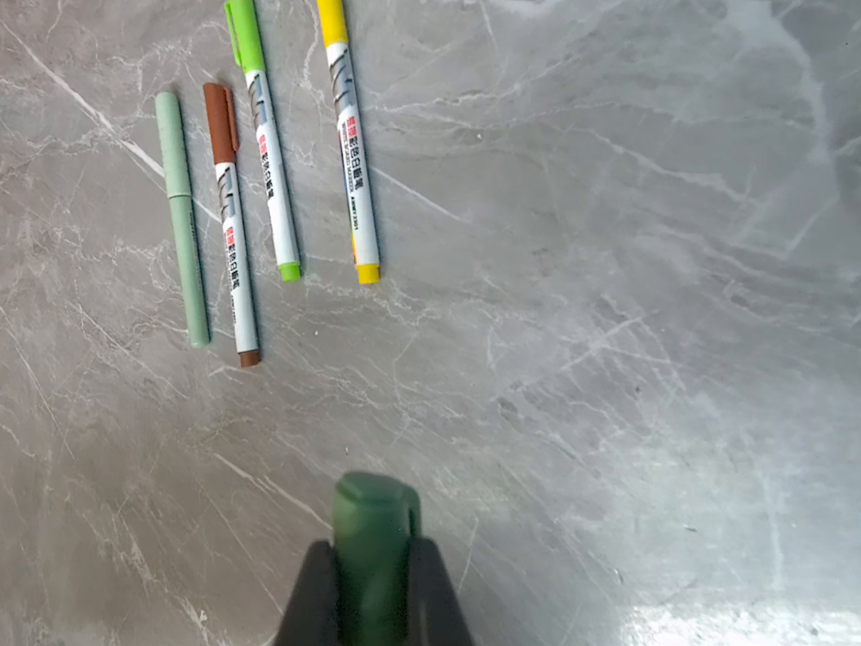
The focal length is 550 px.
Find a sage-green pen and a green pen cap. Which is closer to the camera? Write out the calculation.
Sage-green pen: pixel (172, 131), depth ≈ 31.7 cm
Green pen cap: pixel (237, 9), depth ≈ 28.1 cm
Compare the depths: 28.1 < 31.7
Closer to the camera: green pen cap
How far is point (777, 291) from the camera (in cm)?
16.0
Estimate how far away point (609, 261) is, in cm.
18.7
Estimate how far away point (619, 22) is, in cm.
18.4
